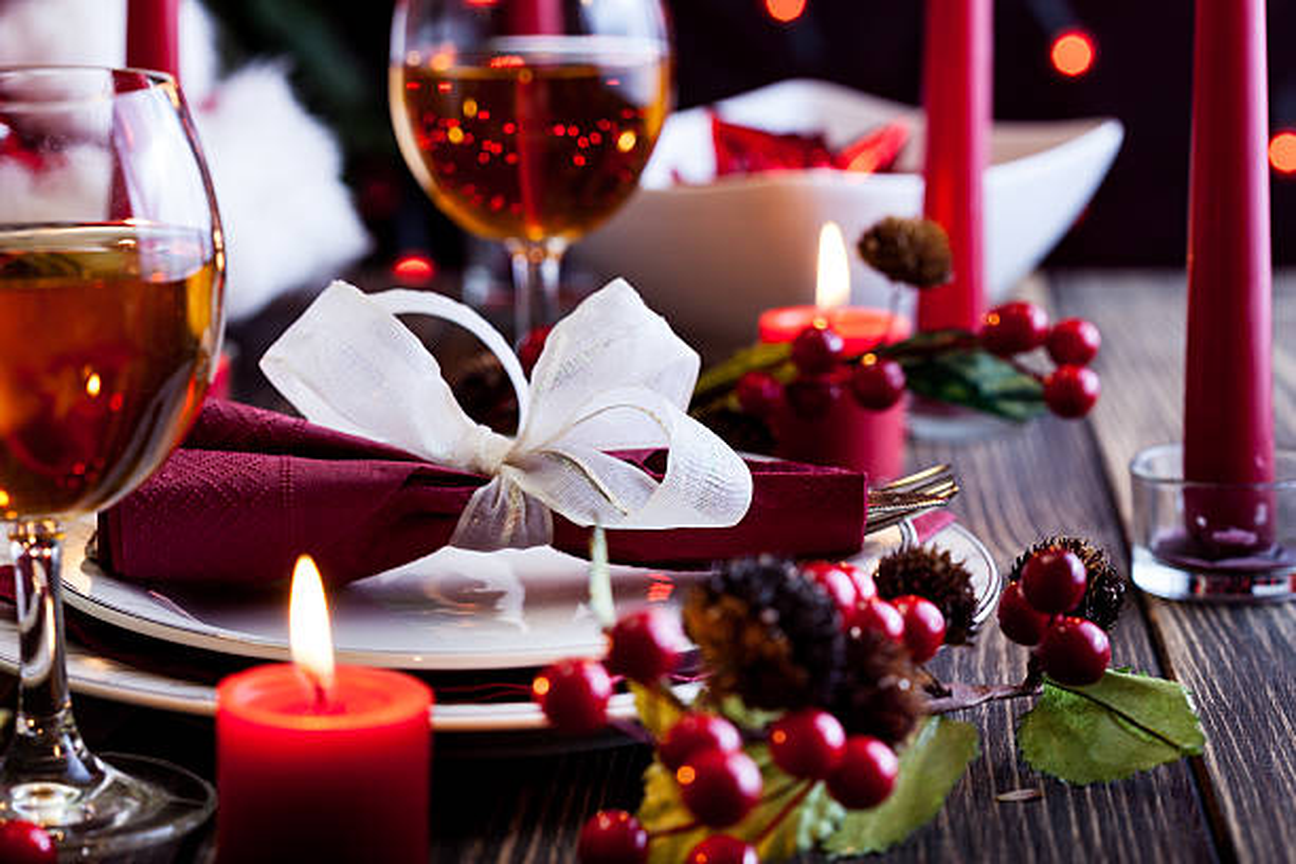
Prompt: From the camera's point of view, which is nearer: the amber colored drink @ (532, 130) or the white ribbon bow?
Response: white ribbon bow

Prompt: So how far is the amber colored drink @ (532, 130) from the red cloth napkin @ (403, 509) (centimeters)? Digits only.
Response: 28.0

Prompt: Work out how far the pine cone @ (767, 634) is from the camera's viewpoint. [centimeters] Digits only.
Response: 54.5

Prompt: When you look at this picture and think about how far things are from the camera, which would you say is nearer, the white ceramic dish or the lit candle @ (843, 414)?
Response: lit candle

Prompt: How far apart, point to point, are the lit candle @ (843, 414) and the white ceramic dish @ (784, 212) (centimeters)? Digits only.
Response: 20.9

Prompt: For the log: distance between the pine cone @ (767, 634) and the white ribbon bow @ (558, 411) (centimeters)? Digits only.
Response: 15.5

